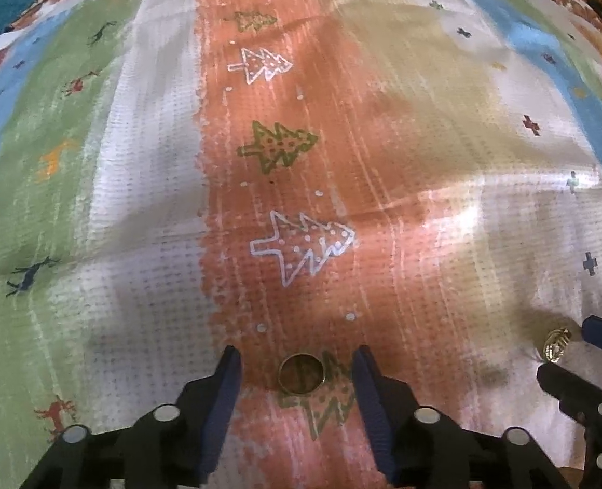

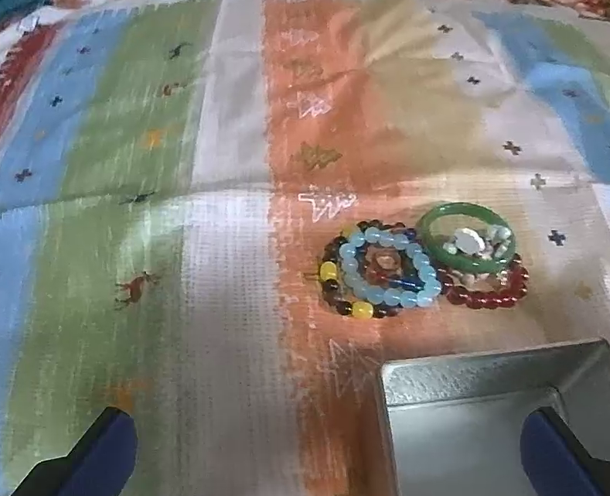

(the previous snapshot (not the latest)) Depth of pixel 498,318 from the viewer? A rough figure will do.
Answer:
14 cm
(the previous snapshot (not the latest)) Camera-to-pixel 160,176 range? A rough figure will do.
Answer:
15 cm
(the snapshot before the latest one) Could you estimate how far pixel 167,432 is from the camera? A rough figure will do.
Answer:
7 cm
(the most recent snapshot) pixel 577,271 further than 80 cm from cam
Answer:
no
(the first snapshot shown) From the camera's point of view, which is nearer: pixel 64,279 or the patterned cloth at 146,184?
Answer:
pixel 64,279
